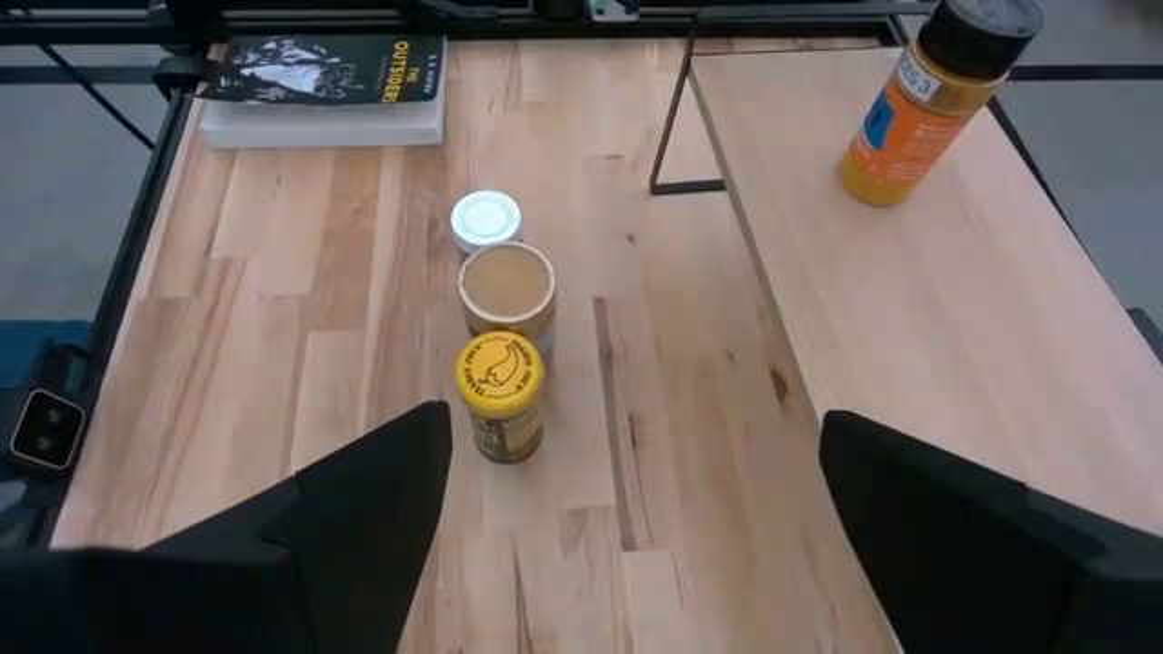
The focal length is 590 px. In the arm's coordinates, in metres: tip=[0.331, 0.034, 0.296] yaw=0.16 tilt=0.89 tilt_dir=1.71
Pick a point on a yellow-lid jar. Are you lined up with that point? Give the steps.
Yellow-lid jar: pixel (498, 362)
Spot straight below the gripper: (591, 607)
Offset right in the image ~ -0.055 m
Offset up in the image ~ 0.113 m
Image right, in the arm's axes = (cos(yaw), sin(yaw)) = (cos(0.16), sin(0.16)) = (0.987, 0.159)
Image up, in the arm's axes = (-sin(yaw), cos(yaw)) = (-0.159, 0.987)
Move = offset right * image right + offset up * image up = -0.055 * (0.987, 0.159) + 0.113 * (-0.159, 0.987) = (-0.072, 0.103) m
Target = tip + move = (0.331, 0.034) + (-0.072, 0.103) = (0.259, 0.137) m
Length of the move = sqrt((-0.072)**2 + 0.103**2) = 0.126 m
Lined up (within 0.02 m)? 0.126 >= 0.02, so no
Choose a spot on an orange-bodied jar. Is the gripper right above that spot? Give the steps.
Orange-bodied jar: pixel (954, 62)
Spot straight below the gripper: (591, 607)
Offset right in the image ~ 0.161 m
Offset up in the image ~ 0.205 m
Image right, in the arm's axes = (cos(yaw), sin(yaw)) = (cos(0.16), sin(0.16)) = (0.987, 0.159)
Image up, in the arm's axes = (-sin(yaw), cos(yaw)) = (-0.159, 0.987)
Move = offset right * image right + offset up * image up = 0.161 * (0.987, 0.159) + 0.205 * (-0.159, 0.987) = (0.126, 0.228) m
Target = tip + move = (0.331, 0.034) + (0.126, 0.228) = (0.457, 0.262) m
Length of the move = sqrt(0.126**2 + 0.228**2) = 0.260 m
Lined up (within 0.02 m)? 0.260 >= 0.02, so no
